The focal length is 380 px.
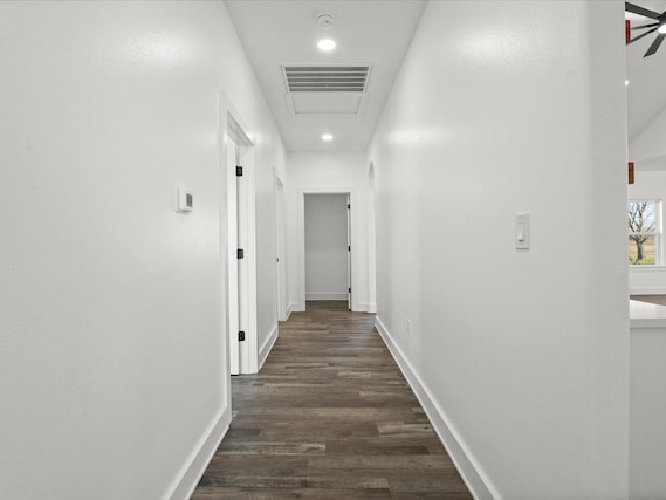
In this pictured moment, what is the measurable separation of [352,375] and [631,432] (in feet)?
7.70

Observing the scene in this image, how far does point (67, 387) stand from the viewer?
36.9 inches

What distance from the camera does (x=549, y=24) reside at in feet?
3.63

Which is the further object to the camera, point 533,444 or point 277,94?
point 277,94

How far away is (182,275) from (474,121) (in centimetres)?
147

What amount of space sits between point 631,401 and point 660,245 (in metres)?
8.11

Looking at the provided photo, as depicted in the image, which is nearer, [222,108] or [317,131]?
[222,108]

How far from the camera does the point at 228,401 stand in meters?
2.39

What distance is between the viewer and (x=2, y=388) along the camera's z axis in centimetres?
75

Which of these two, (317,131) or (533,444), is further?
(317,131)

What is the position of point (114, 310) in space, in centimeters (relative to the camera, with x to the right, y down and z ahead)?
(-67, 19, 115)

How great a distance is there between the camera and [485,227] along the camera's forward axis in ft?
5.30

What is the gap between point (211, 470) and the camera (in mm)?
1914

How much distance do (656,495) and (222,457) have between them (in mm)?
1813

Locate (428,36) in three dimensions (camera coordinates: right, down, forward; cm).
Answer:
(61, -137, 247)

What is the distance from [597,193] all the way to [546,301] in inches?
14.0

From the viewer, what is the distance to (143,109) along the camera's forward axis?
1.34m

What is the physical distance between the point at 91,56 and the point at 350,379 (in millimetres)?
2802

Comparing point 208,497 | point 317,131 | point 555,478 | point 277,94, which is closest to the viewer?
point 555,478

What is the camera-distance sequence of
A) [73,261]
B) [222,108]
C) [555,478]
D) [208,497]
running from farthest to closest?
[222,108] → [208,497] → [555,478] → [73,261]

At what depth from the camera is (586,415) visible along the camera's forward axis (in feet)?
3.23

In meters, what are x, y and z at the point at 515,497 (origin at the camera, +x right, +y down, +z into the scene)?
(0.65, 0.88, 1.37)

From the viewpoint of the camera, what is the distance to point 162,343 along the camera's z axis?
150 cm
